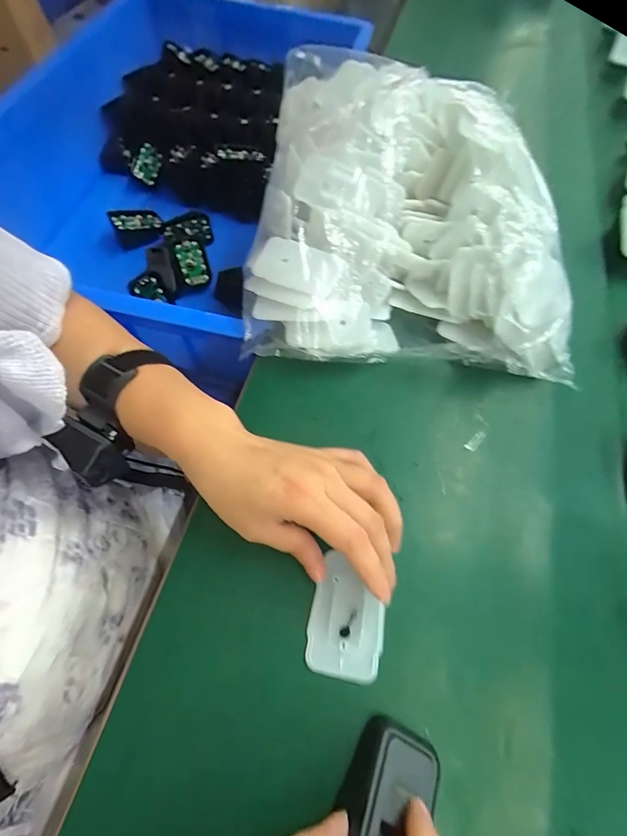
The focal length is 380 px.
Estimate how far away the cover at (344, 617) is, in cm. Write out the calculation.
Endpoints: (340, 553), (313, 673)
Real size ~ 7.7 cm
Apparent size = sqrt((340 - 313)**2 + (673 - 553)**2) = 123 px
Distance from the camera = focal length * real size / apparent size = 380 * 7.7 / 123 = 23.8 cm
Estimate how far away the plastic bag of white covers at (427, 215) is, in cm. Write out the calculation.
Endpoints: (380, 55), (380, 361)
Real size ~ 27.4 cm
Apparent size = 361 - 55 = 306 px
Distance from the camera = focal length * real size / apparent size = 380 * 27.4 / 306 = 34.0 cm
